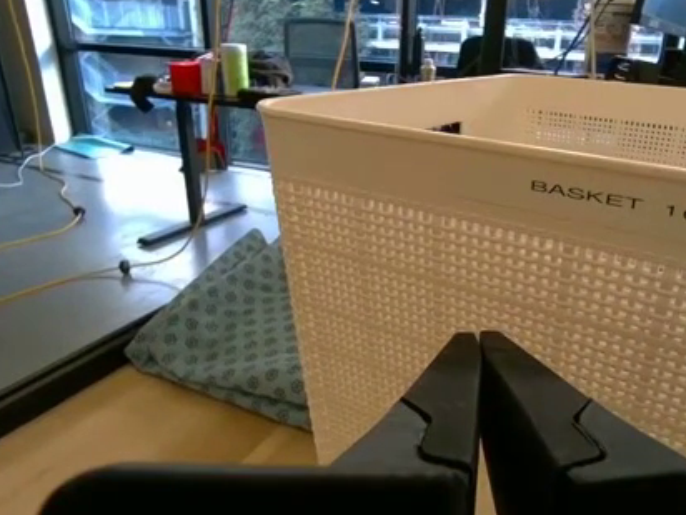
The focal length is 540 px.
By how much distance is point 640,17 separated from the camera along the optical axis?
113.6 centimetres

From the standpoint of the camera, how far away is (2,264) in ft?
9.552

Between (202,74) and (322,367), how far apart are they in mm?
2537

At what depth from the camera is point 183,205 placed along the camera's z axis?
12.403 ft

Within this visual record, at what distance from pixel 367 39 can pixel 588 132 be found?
3.523 m

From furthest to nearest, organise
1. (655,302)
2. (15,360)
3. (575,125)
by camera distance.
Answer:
(15,360) > (575,125) > (655,302)

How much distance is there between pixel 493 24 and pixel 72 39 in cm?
465.2

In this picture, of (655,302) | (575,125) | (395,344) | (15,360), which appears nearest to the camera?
(655,302)

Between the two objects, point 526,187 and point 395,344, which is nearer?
point 526,187

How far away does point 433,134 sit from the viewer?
0.512ft

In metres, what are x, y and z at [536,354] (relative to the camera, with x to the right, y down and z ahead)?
(0.062, 0.031, 0.165)

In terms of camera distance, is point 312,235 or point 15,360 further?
point 15,360

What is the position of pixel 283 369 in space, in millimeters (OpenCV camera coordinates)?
(-40, 78, 382)

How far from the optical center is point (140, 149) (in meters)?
5.014

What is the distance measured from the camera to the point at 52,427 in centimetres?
37.3

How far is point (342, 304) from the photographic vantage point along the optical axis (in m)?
0.211

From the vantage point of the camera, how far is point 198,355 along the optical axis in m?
0.420

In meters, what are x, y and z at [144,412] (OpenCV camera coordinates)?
(-0.134, 0.106, 0.386)

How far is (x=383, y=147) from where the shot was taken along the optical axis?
169 mm

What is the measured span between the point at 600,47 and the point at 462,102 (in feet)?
3.882

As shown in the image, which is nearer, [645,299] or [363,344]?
[645,299]

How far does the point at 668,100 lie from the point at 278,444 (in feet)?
1.116

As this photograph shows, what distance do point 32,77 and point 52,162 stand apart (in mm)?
752
